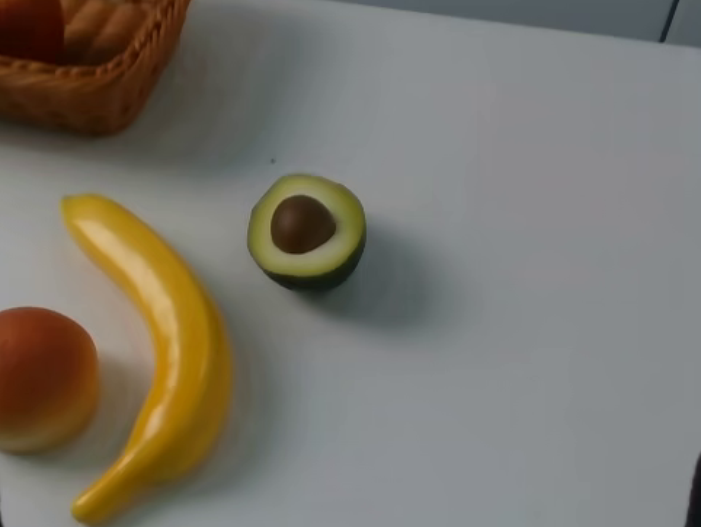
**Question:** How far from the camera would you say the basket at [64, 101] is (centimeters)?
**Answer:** 49.6

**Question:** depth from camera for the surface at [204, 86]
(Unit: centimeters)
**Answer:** 57.7

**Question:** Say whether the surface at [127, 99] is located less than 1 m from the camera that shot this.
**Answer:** Yep.

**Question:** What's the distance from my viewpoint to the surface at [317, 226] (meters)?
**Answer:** 0.445

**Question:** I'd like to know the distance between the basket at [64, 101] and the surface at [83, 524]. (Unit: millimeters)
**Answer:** 238

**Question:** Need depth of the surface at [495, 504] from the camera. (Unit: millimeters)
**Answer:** 404

